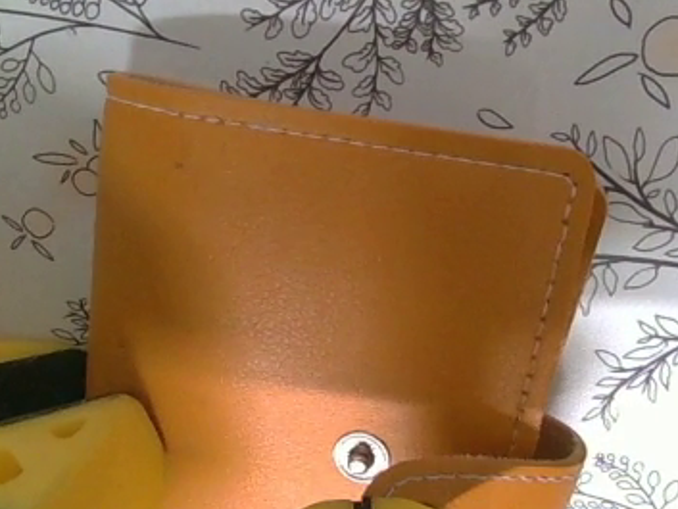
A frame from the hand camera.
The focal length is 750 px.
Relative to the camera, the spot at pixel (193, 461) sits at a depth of 12.5 cm.
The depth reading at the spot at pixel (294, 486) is 12.3 cm.
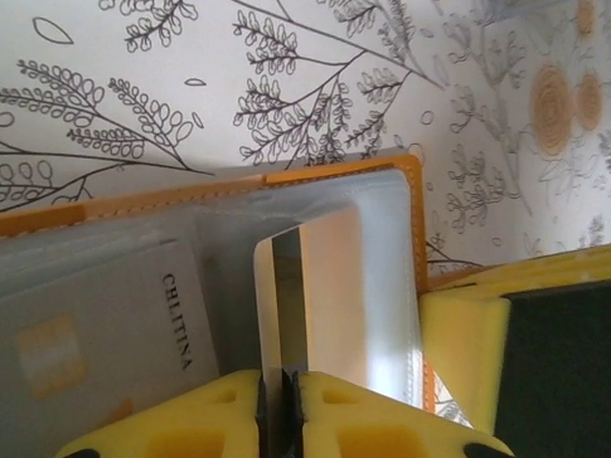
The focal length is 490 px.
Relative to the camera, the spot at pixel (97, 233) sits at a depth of 8.5 cm.
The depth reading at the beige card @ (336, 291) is 12.3 cm.
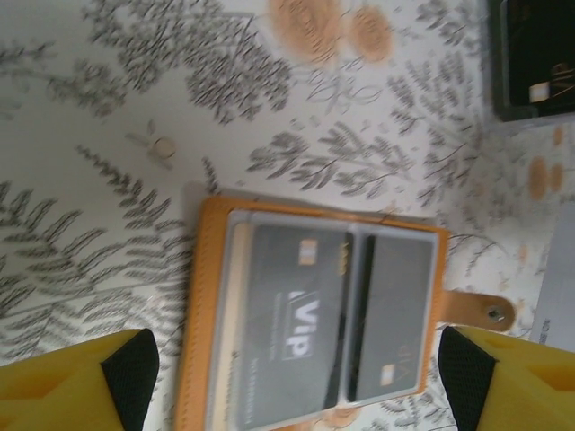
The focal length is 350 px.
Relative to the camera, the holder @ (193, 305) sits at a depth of 13.3 cm.
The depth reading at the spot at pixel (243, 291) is 14.1 cm.
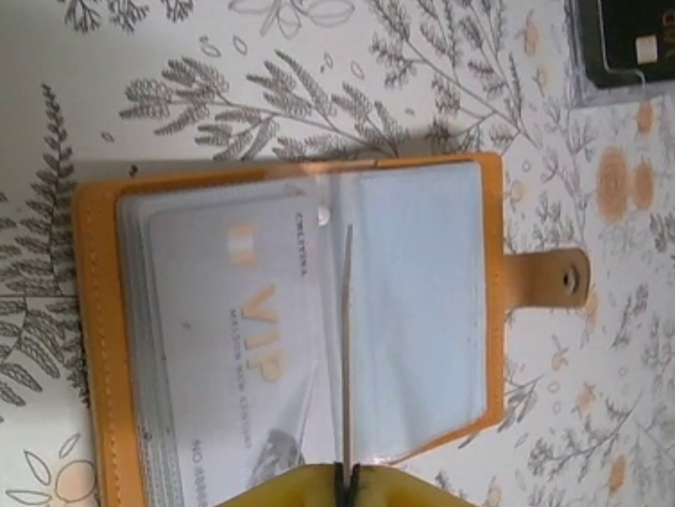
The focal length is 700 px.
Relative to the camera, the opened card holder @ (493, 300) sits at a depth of 25.8 cm.
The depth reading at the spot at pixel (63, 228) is 16.3 cm.
